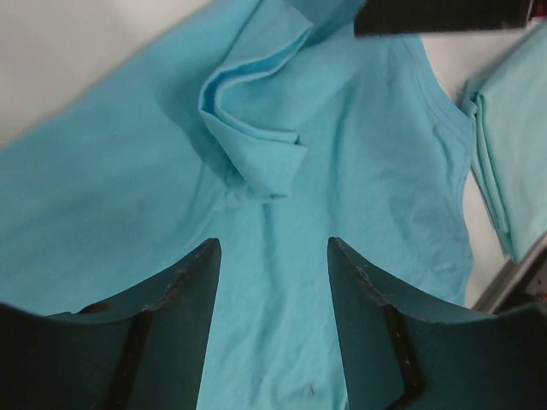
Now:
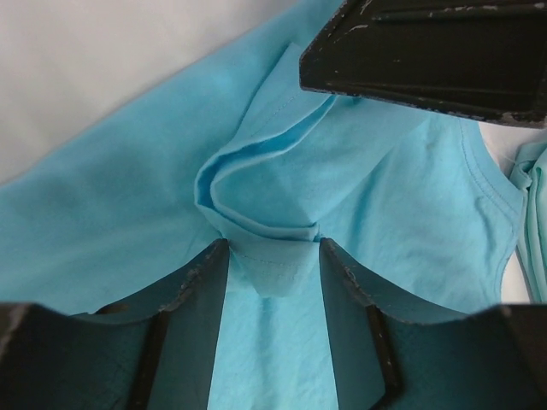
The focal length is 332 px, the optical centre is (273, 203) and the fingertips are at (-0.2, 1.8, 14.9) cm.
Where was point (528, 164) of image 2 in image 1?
[473, 94]
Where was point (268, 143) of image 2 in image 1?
[256, 65]
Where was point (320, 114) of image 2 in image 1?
[297, 45]
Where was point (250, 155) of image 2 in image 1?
[242, 74]
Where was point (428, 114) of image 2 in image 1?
[386, 54]
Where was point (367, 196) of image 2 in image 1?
[342, 123]
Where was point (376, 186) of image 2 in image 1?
[349, 115]
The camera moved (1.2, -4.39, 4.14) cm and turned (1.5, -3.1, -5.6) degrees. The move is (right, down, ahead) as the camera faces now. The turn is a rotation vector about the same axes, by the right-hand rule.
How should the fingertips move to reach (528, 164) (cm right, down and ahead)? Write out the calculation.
Same point in image 1: (473, 94)
Lens distortion: small
Corrected for the turn = (473, 94) rotated by (-1.5, 3.1, 5.6) degrees = (506, 121)
Disparity in y = 121 - 164 = -43 px
Pixels from centre = 121 - 203 = -82 px
Depth = (focal length · move down - pixels from centre · move ahead) / disparity = (332 · (-4.39) - (-82) · 4.14) / (-43) = (-1457.48 - (-339.48)) / (-43) = -1118 / (-43) = 26.0 cm
Right of the camera ≈ 20.4 cm
Down from the camera ≈ -3.1 cm
Offset = (right, down, depth) - fingertips = (20.4, -3.1, 26.0) - (-0.2, 1.8, 14.9) = (20.6, -4.9, 11.1) cm
Would closing now pinch that exact spot? no
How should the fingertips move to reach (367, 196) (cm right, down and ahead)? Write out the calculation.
Same point in image 1: (342, 123)
Lens distortion: small
Corrected for the turn = (342, 123) rotated by (-1.5, 3.1, 5.6) degrees = (368, 139)
Disparity in y = 139 - 196 = -57 px
Pixels from centre = 139 - 203 = -64 px
Depth = (focal length · move down - pixels from centre · move ahead) / disparity = (332 · (-4.39) - (-64) · 4.14) / (-57) = (-1457.48 - (-264.96)) / (-57) = -1192.52 / (-57) = 20.9 cm
Right of the camera = (x - centre x) · depth / focal length = (367 - 273) · 20.9 / 332 = 5.9 cm
Down from the camera = (y - centre y) · depth / focal length = (196 - 203) · 20.9 / 332 = -0.4 cm
Offset = (right, down, depth) - fingertips = (5.9, -0.4, 20.9) - (-0.2, 1.8, 14.9) = (6.1, -2.2, 6.0) cm
Would closing now pinch that exact spot? no
